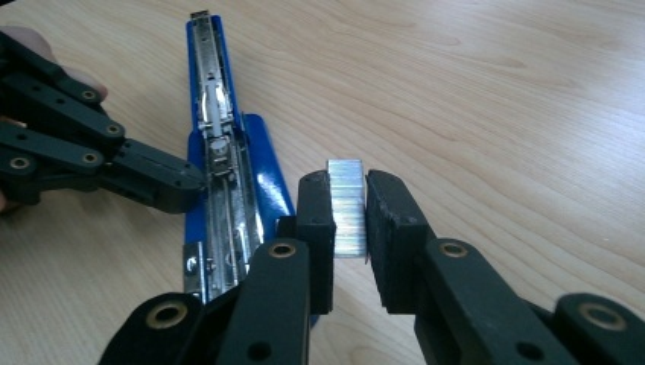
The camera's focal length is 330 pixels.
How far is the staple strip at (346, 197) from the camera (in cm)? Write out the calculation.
True size: about 2.9 cm
Edges: (346, 160), (346, 257)
Apparent size = 257 - 160 = 97 px
Depth = focal length * true size / apparent size = 330 * 2.9 / 97 = 9.9 cm
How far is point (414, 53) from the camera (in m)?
0.250
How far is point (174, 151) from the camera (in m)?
0.211
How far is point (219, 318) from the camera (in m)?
0.063
